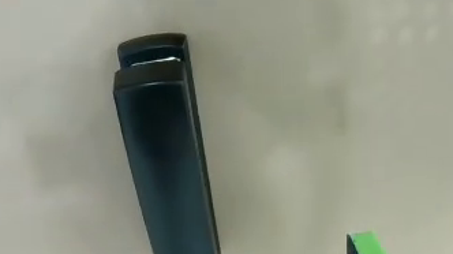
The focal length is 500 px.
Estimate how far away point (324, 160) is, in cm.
25.0
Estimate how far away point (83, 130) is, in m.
0.242
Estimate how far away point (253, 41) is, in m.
0.231
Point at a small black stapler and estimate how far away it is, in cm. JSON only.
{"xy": [168, 164], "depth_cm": 19.3}
